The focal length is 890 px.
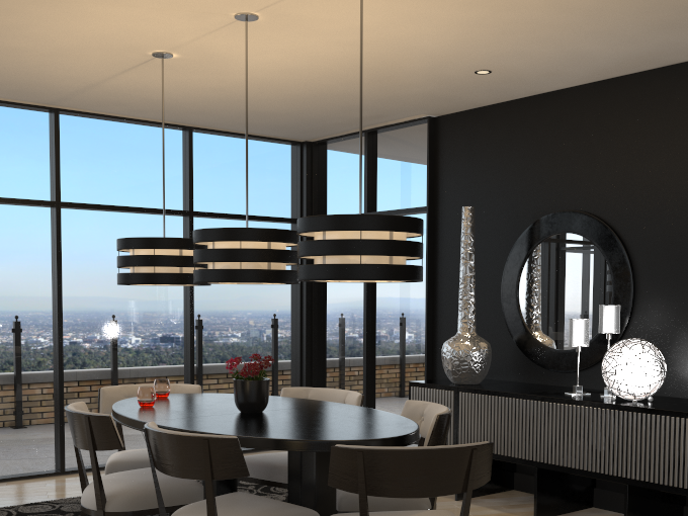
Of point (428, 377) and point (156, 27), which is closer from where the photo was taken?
point (156, 27)

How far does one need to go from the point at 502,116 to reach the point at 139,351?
333 centimetres

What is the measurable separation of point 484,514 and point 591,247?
1.84 meters

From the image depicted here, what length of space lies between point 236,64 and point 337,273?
2353 mm

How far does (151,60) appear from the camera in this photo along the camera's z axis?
543 cm

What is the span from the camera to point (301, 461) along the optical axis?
4.03 metres

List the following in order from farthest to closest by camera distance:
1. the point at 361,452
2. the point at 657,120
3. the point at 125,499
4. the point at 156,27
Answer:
the point at 657,120 → the point at 156,27 → the point at 125,499 → the point at 361,452

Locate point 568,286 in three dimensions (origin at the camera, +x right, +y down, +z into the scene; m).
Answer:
(1.48, 0.19, 5.90)

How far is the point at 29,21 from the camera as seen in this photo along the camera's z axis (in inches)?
185

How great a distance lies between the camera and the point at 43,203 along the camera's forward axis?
666 cm

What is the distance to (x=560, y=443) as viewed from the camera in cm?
518

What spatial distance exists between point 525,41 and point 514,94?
1.25 meters

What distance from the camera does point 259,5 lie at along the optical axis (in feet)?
14.5

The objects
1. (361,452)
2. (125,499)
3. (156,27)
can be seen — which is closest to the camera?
(361,452)

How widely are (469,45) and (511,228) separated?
1662 millimetres

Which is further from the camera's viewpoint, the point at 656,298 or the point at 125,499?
the point at 656,298

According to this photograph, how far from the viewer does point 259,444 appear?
362cm

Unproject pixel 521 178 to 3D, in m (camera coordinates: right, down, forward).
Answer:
(1.23, -0.54, 6.28)

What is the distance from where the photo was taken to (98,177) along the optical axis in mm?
6988

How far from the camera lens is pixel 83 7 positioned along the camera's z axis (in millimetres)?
4482

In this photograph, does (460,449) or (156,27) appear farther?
(156,27)

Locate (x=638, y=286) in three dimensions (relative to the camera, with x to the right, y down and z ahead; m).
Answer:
(1.82, 0.18, 5.50)

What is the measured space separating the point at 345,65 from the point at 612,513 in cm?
322
